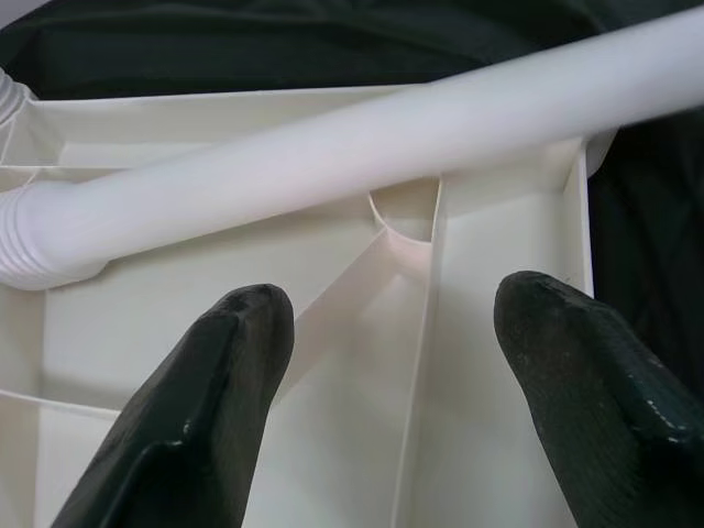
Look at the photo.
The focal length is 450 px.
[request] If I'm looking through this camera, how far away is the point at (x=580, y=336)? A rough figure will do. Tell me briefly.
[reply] Roughly 7 cm from the viewpoint.
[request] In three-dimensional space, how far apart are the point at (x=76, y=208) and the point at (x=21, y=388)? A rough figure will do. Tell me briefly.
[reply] 8 cm
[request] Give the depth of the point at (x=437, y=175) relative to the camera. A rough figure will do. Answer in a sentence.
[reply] That's 16 cm.
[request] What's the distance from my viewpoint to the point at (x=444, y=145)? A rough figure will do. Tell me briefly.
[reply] 15 cm, roughly.
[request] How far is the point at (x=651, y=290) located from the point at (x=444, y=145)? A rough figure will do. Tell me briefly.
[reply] About 10 cm.
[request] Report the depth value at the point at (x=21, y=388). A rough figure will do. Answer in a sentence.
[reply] I'd estimate 19 cm.
